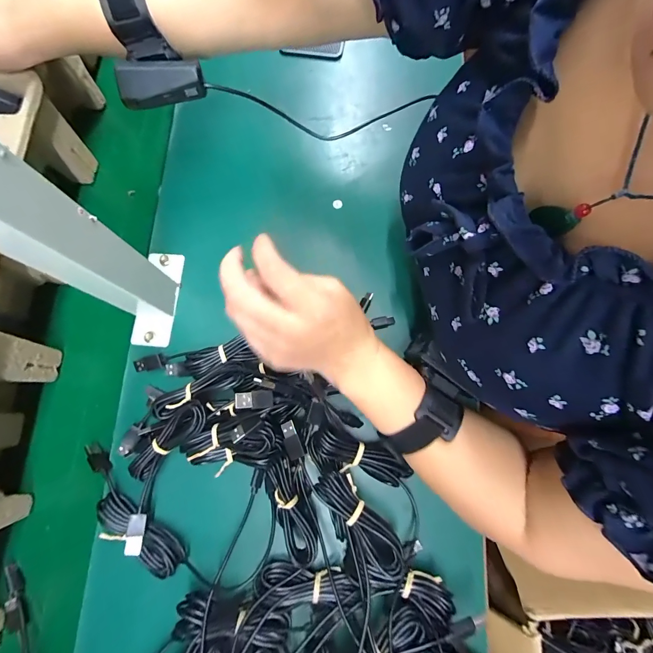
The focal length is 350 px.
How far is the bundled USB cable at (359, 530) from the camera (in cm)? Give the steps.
Opposite edges: (333, 469), (392, 588)
Real size ≈ 10.7 cm
Size in the image = sqrt((392 - 333)^2 + (588 - 469)^2) = 133 px
Depth = focal length * real size / size in the image = 350 * 10.7 / 133 = 28.2 cm
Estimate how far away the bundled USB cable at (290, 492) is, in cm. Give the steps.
Opposite edges: (278, 425), (307, 566)
Real size ≈ 12.0 cm
Size in the image = sqrt((307 - 278)^2 + (566 - 425)^2) = 144 px
Depth = focal length * real size / size in the image = 350 * 12.0 / 144 = 29.2 cm
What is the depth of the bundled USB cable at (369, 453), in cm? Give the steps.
Opposite edges: (314, 439), (412, 471)
Real size ≈ 9.0 cm
Size in the image = sqrt((412 - 314)^2 + (471 - 439)^2) = 103 px
Depth = focal length * real size / size in the image = 350 * 9.0 / 103 = 30.6 cm
